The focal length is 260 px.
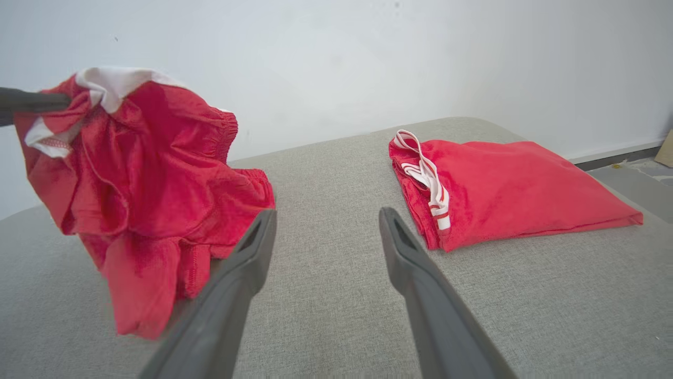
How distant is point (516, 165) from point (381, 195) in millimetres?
143

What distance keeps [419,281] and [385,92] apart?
0.597 meters

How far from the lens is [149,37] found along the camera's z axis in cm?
48.8

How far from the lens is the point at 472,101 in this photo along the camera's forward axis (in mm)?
617

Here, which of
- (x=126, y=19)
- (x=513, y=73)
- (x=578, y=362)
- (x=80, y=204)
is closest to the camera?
(x=578, y=362)

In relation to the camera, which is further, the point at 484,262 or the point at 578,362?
the point at 484,262

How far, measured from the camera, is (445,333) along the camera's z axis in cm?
6.3

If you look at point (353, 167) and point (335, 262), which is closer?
point (335, 262)

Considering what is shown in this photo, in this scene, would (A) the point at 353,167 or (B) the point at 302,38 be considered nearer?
(A) the point at 353,167

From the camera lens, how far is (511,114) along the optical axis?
63.9cm

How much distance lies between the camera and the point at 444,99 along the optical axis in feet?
2.000

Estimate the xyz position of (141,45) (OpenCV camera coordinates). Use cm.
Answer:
(-38.9, -32.5, 49.3)

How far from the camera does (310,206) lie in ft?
1.013

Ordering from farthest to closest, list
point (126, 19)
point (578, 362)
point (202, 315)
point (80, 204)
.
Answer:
point (126, 19), point (80, 204), point (578, 362), point (202, 315)

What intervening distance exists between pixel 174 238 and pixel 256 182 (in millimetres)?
107

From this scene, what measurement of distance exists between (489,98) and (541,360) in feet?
2.048

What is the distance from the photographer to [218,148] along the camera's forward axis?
0.259 m

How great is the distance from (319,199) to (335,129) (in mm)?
365

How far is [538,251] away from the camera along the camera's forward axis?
0.744ft

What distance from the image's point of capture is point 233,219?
0.880 ft

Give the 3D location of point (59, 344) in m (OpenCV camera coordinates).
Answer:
(-0.248, 0.120, 0.214)

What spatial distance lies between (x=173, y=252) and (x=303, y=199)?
0.151 meters

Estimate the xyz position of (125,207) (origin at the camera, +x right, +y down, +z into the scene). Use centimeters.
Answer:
(-17.9, -0.2, 21.4)
